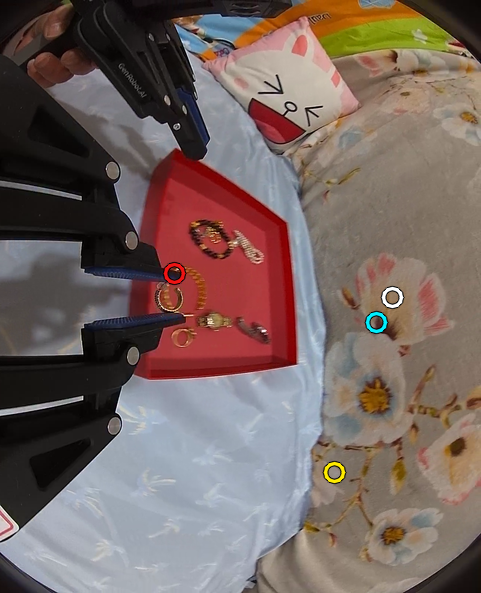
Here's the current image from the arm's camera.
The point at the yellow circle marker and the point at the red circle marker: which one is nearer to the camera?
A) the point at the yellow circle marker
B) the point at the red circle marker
B
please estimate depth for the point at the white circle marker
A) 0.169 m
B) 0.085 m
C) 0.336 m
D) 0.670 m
C
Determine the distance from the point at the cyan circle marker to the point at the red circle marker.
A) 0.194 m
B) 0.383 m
B
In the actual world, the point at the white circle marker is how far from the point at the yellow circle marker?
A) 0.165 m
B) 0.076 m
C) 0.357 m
C
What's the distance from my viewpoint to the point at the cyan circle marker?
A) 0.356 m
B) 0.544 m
A
